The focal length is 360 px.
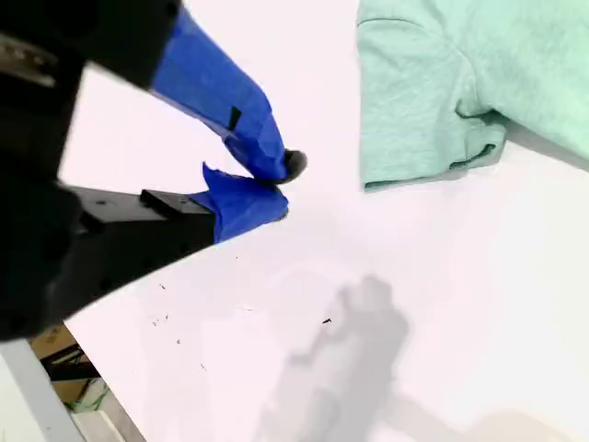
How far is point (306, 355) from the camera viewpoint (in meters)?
0.189

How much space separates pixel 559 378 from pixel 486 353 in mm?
24

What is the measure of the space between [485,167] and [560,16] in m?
0.054

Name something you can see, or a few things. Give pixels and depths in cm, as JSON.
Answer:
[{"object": "tshirt", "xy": [433, 101], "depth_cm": 14.8}]

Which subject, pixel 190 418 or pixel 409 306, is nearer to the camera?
pixel 409 306

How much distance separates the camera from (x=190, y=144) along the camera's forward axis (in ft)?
0.767

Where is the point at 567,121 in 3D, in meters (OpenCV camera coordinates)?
(0.093, -0.036, 0.124)

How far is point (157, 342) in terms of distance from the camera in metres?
0.253

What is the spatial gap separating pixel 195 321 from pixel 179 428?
7.0 cm

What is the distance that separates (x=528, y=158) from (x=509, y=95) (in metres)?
0.025

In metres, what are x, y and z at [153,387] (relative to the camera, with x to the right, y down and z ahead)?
(-0.100, 0.112, 0.251)

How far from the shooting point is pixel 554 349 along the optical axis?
0.132 metres

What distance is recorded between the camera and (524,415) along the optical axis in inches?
5.40

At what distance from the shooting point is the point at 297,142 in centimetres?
19.4

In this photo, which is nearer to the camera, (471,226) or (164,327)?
(471,226)

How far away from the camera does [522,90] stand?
130 millimetres

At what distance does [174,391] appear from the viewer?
23.9cm
